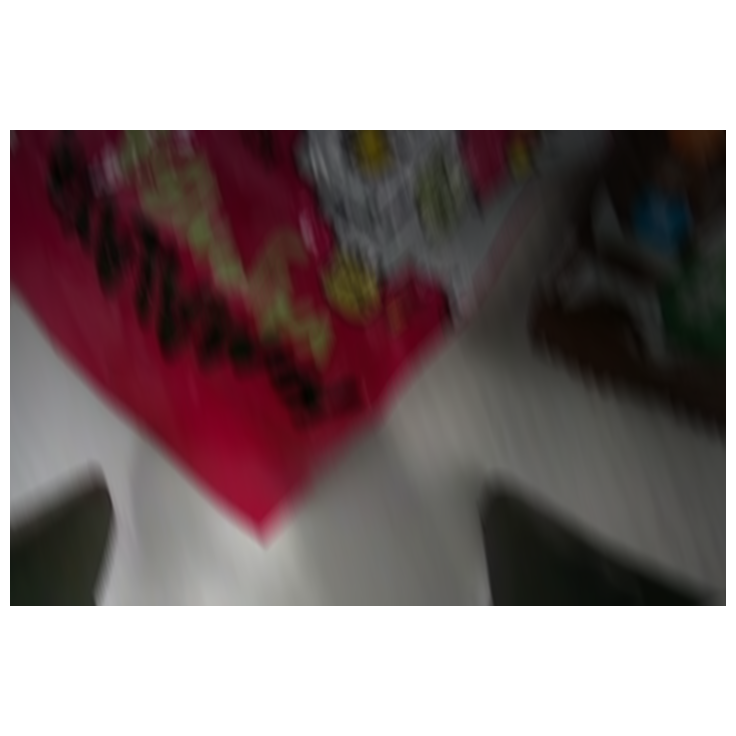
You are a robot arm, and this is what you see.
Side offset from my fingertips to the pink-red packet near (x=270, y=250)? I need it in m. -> 0.004m to the left
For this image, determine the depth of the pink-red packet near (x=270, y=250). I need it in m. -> 0.131m
